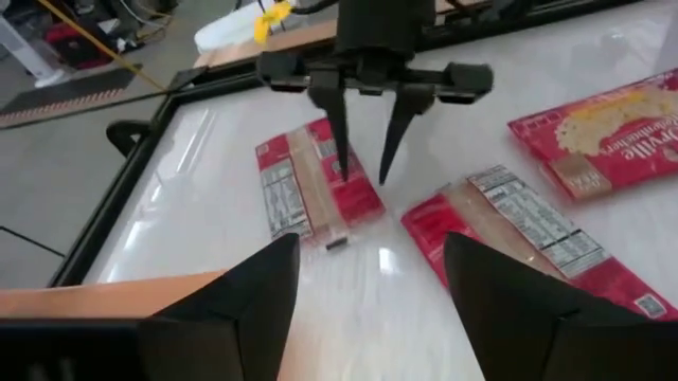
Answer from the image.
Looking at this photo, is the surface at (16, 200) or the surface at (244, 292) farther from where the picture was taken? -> surface at (16, 200)
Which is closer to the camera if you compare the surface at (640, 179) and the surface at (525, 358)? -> surface at (525, 358)
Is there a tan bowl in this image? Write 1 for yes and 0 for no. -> 0
